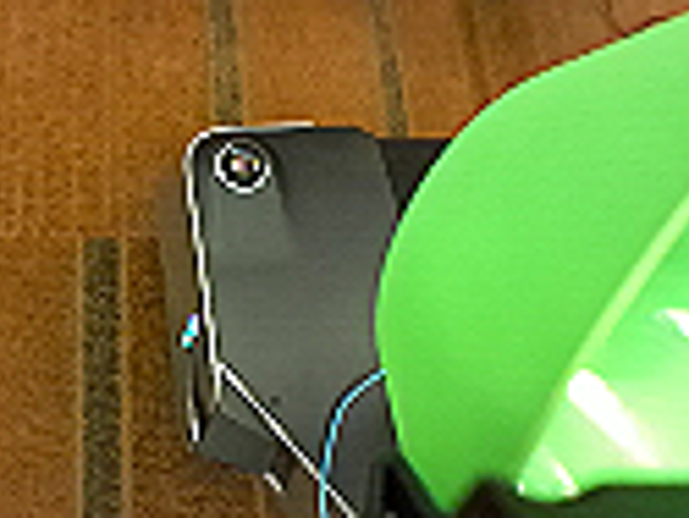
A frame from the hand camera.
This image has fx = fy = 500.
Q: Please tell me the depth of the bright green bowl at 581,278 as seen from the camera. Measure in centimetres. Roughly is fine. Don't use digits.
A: ten centimetres
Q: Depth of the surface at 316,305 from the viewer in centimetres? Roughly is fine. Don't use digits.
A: fifty-two centimetres
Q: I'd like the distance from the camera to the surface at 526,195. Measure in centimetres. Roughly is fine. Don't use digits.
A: twelve centimetres
